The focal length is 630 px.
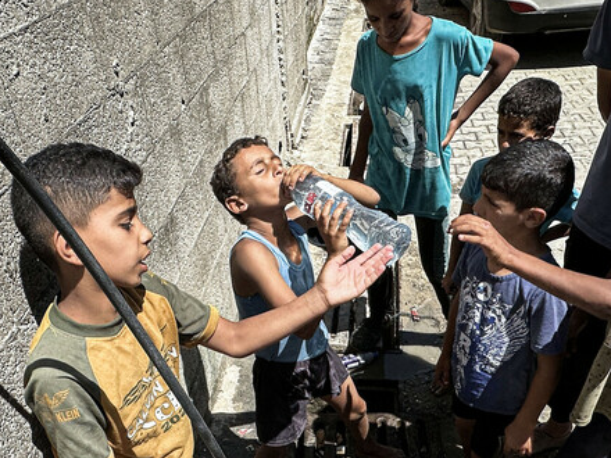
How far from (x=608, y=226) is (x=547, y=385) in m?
0.84

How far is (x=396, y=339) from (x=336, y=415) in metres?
0.75

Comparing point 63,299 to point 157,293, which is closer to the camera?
point 63,299

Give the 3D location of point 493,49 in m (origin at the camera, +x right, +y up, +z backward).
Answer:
(1.07, 0.98, -3.90)

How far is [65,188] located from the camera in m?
1.63

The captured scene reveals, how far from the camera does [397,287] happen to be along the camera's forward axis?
13.0 ft

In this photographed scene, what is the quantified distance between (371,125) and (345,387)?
1718 millimetres

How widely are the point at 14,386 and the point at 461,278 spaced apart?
1940 millimetres

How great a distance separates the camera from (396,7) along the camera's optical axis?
144 inches

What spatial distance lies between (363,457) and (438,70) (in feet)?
7.09

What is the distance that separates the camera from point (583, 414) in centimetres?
254

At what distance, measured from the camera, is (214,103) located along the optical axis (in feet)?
12.3

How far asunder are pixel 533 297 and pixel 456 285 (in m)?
0.62

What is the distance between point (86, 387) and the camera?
5.37 feet

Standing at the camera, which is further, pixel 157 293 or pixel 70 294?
pixel 157 293

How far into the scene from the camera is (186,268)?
3.24 metres

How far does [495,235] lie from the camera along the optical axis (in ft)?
7.18

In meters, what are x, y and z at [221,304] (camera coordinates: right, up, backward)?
(-0.53, -0.49, -3.87)

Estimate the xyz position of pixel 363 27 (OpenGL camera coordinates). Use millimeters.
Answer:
(939, 3257, -11444)

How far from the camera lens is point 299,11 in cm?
777
